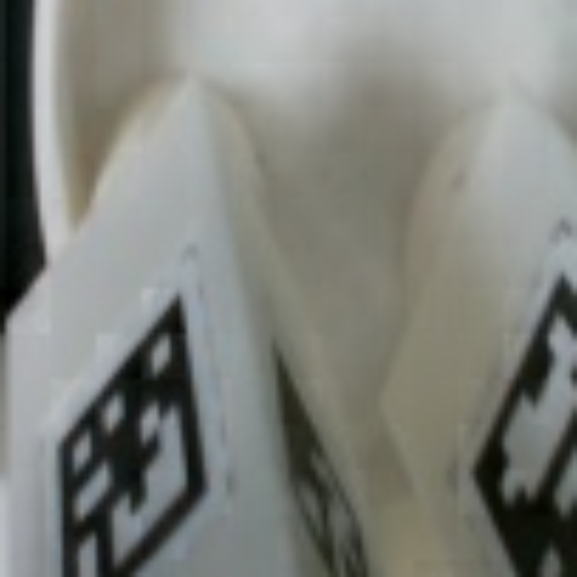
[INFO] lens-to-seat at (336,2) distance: 15.5 cm.
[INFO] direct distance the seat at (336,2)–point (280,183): 2.0 cm.
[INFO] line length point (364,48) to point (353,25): 0.3 cm.
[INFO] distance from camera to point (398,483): 17.2 cm.
